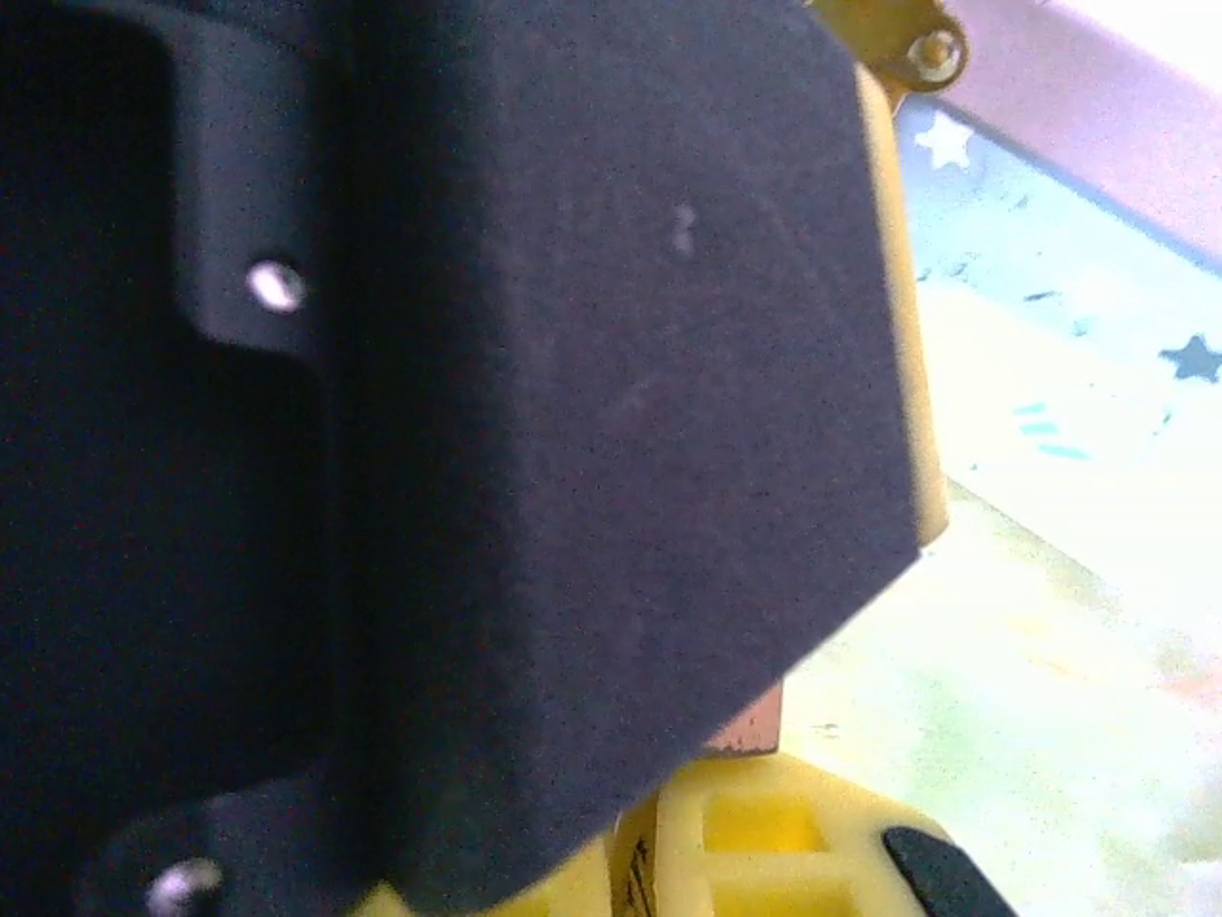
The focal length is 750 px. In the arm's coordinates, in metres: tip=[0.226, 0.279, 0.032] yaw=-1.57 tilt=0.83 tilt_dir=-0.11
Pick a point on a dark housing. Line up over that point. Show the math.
Dark housing: pixel (480, 383)
Spot straight below the gripper: (630, 751)
Error right in the picture: about -0.013 m
Error up in the picture: about 0.013 m
Picture right, in the arm's axes = (cos(yaw), sin(yaw)) = (cos(-1.57), sin(-1.57)) = (0.001, -1.000)
Picture up, in the arm's axes = (-sin(yaw), cos(yaw)) = (1.000, 0.001)
Move = error right * picture right + error up * picture up = -0.013 * (0.001, -1.000) + 0.013 * (1.000, 0.001) = (0.013, 0.013) m
Target = tip + move = (0.226, 0.279) + (0.013, 0.013) = (0.239, 0.292) m
Length of the move = sqrt(0.013^2 + 0.013^2) = 0.018 m
Already lined up (within 0.02 m)? 0.018 < 0.02, so yes
